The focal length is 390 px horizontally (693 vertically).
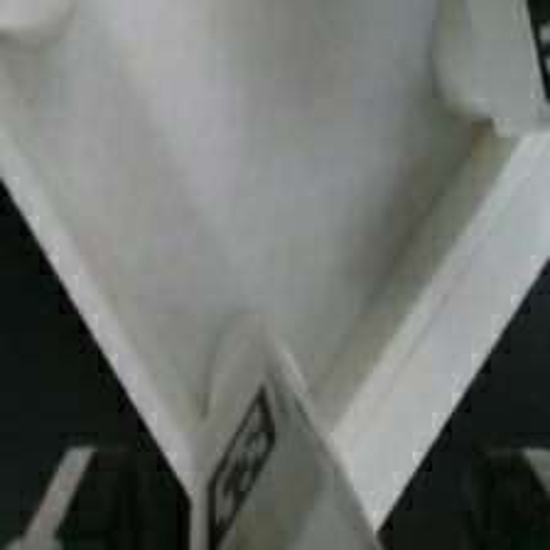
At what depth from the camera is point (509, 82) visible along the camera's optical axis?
0.120 metres

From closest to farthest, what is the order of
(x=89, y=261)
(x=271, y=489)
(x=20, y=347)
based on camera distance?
(x=271, y=489) < (x=89, y=261) < (x=20, y=347)

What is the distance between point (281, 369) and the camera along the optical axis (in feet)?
0.316

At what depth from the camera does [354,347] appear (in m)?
0.152

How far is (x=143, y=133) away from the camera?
0.140 m

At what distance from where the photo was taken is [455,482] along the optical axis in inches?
6.85

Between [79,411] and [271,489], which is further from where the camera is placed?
[79,411]

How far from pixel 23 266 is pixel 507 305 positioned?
0.172 metres

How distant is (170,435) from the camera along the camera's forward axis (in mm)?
123

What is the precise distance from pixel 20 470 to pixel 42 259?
46 mm

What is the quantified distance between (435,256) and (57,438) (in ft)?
0.475

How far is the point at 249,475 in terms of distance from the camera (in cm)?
8.3

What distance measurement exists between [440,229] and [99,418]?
0.135 metres

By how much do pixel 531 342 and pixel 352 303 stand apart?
0.280 feet

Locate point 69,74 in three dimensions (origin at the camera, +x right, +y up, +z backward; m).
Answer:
(-0.072, 0.038, -0.134)

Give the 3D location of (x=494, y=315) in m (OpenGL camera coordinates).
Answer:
(0.076, -0.009, -0.138)

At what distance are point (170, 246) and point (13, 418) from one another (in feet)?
0.222

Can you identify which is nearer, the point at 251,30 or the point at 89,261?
the point at 89,261

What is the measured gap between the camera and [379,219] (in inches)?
6.15

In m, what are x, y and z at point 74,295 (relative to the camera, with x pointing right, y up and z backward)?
(-0.061, -0.004, -0.116)

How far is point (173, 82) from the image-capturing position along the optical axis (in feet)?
0.458

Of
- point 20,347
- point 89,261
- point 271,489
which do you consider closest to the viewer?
point 271,489
